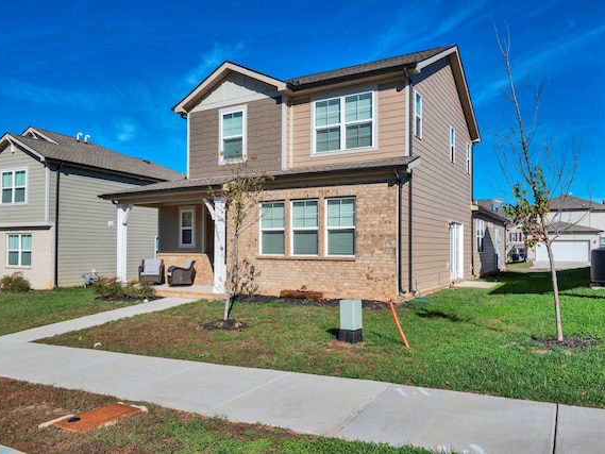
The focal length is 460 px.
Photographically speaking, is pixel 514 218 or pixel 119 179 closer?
pixel 514 218

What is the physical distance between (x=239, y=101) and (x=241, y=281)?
568 centimetres

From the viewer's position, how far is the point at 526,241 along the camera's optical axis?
760 centimetres

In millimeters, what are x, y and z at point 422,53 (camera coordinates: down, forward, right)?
(-5236, 13923, 3631)

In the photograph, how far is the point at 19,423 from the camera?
481cm

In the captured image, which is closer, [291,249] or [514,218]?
[514,218]

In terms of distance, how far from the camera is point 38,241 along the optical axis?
19612 millimetres

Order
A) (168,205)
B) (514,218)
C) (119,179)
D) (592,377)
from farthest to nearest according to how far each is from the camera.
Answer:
(119,179), (168,205), (514,218), (592,377)

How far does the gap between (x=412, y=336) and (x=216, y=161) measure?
9576 mm

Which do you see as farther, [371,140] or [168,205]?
[168,205]

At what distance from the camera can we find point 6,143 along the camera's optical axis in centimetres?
2068

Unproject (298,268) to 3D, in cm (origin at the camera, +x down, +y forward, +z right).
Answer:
(113, 1258, -11)

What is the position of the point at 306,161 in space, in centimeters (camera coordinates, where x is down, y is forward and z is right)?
(-194, 1360, 13)

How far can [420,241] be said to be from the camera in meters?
12.8

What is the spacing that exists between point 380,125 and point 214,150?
5689mm

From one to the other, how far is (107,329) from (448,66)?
42.7 feet

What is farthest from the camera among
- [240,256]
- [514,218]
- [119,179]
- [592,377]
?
[119,179]

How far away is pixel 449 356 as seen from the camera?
6.41m

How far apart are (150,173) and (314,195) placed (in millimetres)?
14182

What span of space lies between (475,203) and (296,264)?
34.8 ft

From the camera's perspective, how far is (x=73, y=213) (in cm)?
2029

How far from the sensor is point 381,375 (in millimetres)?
5808

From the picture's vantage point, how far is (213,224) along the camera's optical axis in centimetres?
1659
